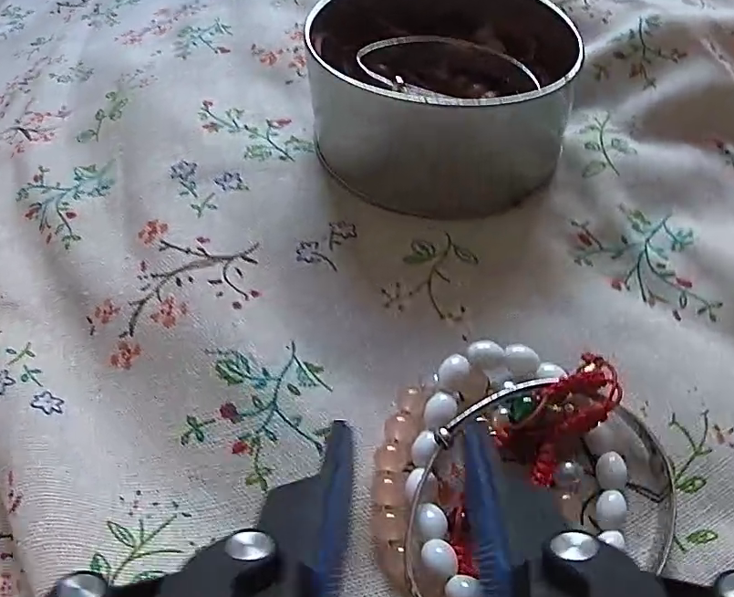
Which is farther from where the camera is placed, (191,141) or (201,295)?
(191,141)

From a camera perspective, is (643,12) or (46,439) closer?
(46,439)

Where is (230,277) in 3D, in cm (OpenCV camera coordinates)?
(-4.2, -0.6, 16.9)

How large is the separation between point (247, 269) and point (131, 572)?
97 mm

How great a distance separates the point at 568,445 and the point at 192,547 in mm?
95

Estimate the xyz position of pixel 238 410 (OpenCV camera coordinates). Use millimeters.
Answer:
(-34, 29, 143)

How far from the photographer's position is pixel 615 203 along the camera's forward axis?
18.1 centimetres

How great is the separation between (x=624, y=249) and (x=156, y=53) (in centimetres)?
23.5

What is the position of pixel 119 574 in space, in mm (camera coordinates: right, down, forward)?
(-55, 60, 105)

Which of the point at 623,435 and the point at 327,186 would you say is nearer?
the point at 623,435

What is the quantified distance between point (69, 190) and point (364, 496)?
0.166 metres

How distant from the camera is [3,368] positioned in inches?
5.68

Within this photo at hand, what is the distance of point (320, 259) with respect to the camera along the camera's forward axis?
17.6cm

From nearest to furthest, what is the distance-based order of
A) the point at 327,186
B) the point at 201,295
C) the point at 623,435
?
the point at 623,435 < the point at 201,295 < the point at 327,186

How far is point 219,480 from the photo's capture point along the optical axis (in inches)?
5.26

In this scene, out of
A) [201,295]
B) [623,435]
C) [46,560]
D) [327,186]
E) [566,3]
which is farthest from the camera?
[566,3]

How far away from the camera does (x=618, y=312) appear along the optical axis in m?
0.155

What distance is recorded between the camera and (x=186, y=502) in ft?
0.428

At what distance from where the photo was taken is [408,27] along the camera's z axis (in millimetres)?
218

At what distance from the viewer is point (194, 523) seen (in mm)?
126

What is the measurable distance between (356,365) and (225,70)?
6.40 inches

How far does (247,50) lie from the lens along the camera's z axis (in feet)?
0.811

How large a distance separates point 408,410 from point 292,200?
0.087 metres
